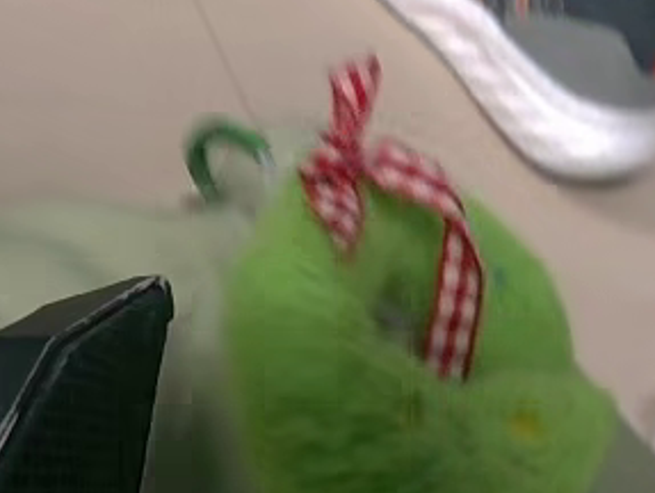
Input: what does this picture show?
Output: a blurry close-up of a green plush item with a checked ribbon, next to a dark gripper finger.
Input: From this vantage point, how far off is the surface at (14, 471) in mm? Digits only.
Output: 67
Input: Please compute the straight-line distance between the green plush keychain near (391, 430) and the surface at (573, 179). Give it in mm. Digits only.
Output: 380
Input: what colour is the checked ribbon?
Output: red and white
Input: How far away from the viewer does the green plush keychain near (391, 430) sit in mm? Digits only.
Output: 112
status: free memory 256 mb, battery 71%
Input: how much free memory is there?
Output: 256 mb
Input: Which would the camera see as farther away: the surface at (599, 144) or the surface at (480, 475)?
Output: surface at (599, 144)
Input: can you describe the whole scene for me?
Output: a fuzzy bright green plush item with a checked ribbon tied on it fills the middle of the view, with a curved green loop just behind it. a dark gripper finger pokes in at the lower left, and there's a pale beige surface behind with a curved white thing at the top right. the picture is pretty blurry.
